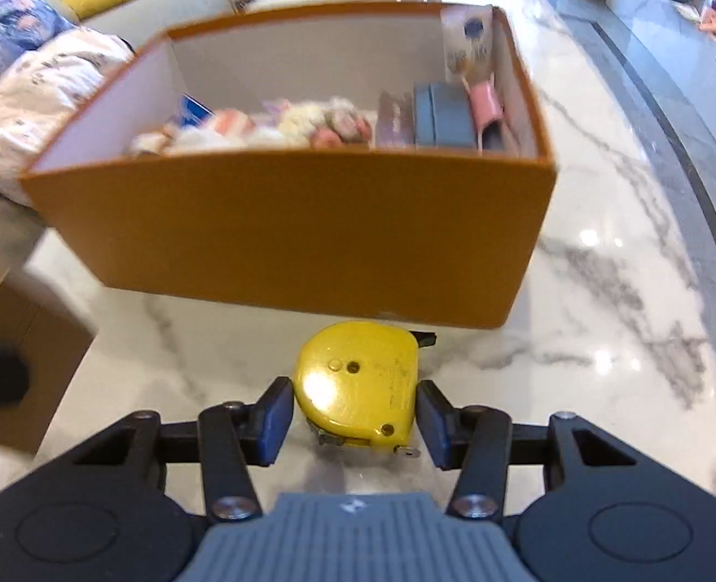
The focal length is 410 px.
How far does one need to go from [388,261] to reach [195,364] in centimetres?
13.5

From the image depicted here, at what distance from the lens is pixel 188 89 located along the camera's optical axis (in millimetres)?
351

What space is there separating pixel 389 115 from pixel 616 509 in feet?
0.807

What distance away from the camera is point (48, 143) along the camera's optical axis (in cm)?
20.6

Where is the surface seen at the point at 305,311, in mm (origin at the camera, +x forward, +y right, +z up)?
(245, -31, -12)

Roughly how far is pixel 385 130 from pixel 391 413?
0.171 m

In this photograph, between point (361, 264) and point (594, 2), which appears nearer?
point (361, 264)

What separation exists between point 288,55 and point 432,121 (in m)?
0.176

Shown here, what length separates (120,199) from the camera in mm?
186

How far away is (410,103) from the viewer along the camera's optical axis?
0.833 feet

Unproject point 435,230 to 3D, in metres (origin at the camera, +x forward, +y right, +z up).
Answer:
(0.169, 0.032, 0.025)

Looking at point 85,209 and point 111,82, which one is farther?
point 111,82

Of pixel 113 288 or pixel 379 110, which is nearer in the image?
pixel 379 110

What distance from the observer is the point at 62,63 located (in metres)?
0.617

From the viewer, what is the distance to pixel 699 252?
698 millimetres

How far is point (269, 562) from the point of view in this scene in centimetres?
4.4

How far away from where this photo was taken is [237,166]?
0.513 feet

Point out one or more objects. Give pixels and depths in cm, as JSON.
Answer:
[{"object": "marble tabletop", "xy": [609, 317], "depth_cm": 22.2}, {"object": "yellow tape measure", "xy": [356, 382], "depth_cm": 14.1}]
